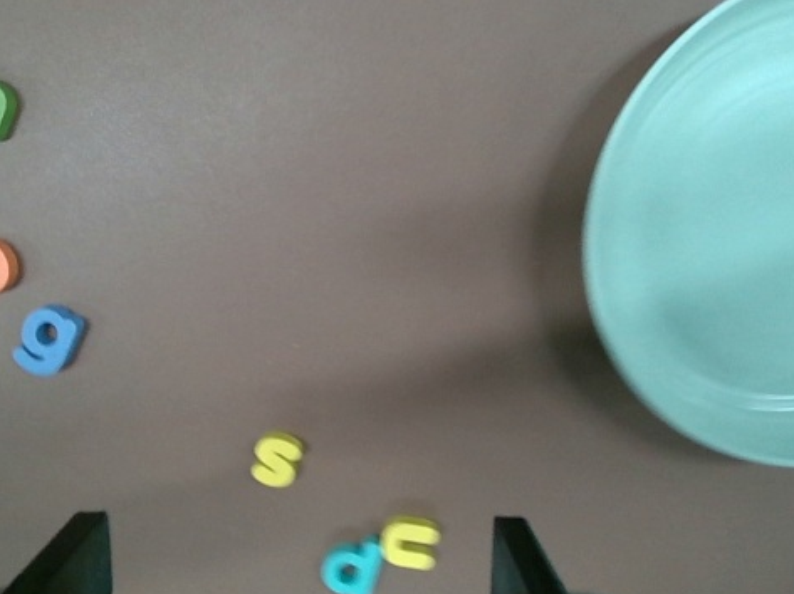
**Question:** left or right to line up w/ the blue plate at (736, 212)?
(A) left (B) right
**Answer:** B

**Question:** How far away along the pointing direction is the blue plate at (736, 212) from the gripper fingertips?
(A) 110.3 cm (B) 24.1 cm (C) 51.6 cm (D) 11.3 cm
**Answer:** D

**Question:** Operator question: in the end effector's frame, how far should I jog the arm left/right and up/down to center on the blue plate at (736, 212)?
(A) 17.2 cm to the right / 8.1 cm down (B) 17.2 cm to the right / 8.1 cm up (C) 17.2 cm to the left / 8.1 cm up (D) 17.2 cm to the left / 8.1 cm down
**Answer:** B

